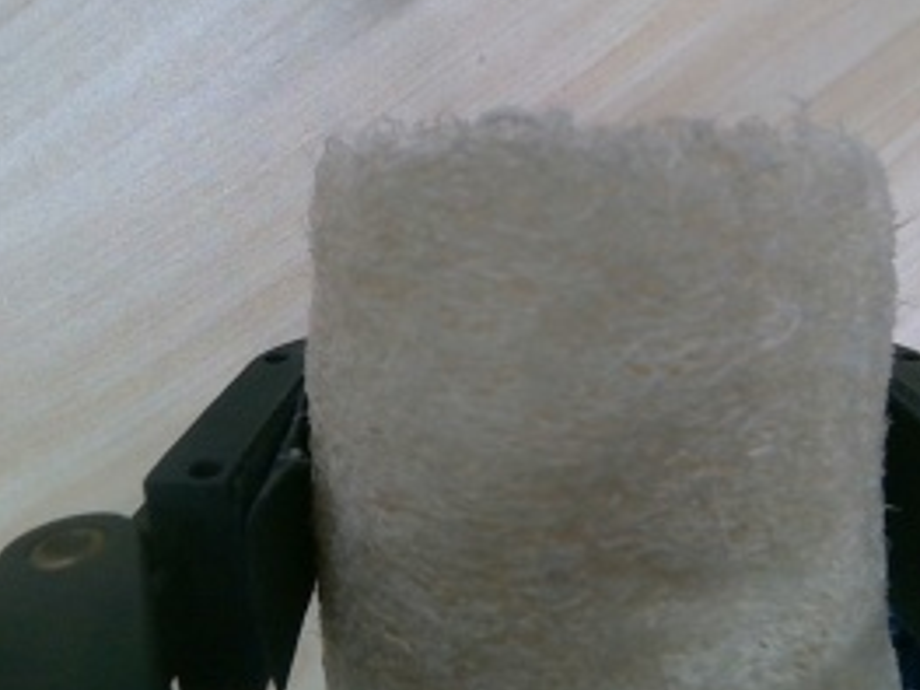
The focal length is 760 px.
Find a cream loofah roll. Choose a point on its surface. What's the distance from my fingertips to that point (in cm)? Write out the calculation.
Where the fingertips would meet: at (575, 387), depth ≈ 11.4 cm
Cream loofah roll: at (599, 313), depth ≈ 6.2 cm
Ahead = object depth − fingertip depth = 6.2 − 11.4 = -5.2 cm
Right of the fingertips ≈ -0.2 cm
Down from the fingertips ≈ -0.9 cm
Straight-line distance = √(ahead² + right² + down²) = √((-5.2)² + (-0.2)² + (-0.9)²) = 5.3 cm
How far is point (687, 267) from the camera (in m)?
0.062
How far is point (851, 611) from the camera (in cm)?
6.8
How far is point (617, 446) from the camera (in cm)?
6.3
